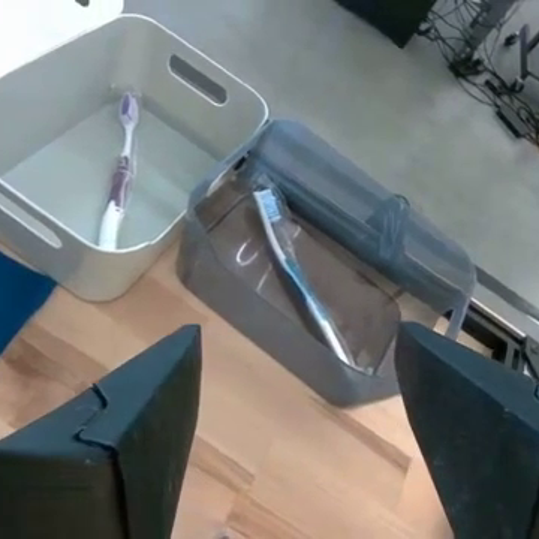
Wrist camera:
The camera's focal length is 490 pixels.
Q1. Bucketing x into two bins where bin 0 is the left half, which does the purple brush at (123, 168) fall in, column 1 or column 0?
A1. column 0

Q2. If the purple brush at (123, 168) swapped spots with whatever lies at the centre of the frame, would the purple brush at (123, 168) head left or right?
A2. right

